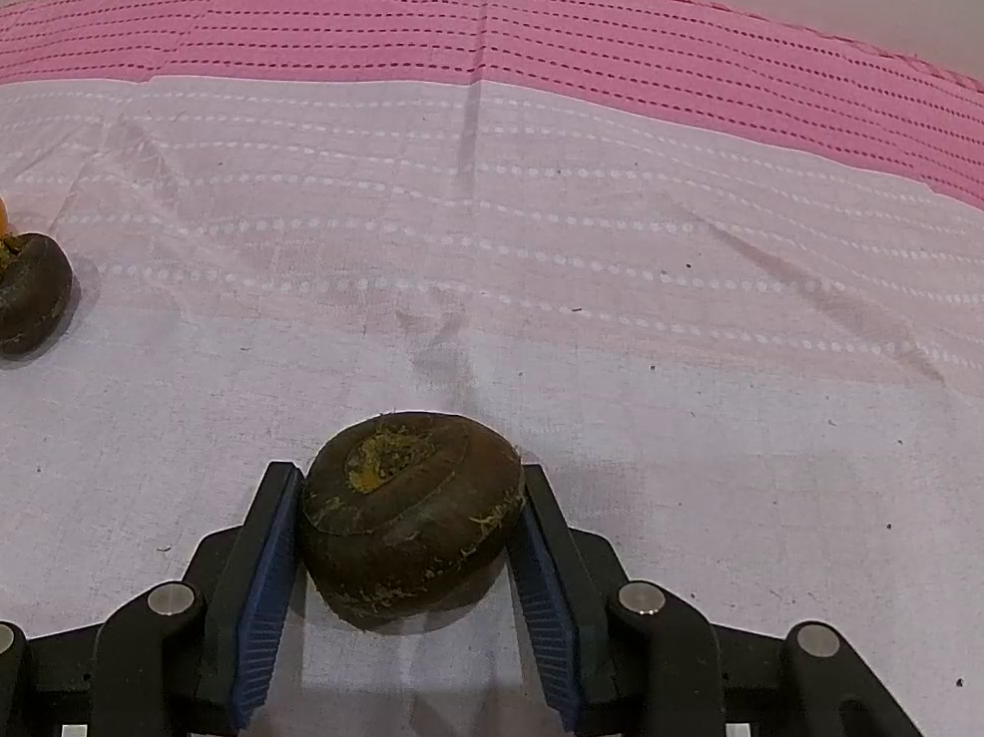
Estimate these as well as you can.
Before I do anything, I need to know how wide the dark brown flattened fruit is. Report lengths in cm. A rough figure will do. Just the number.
4

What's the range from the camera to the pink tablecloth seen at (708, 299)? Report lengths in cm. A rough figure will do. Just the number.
16

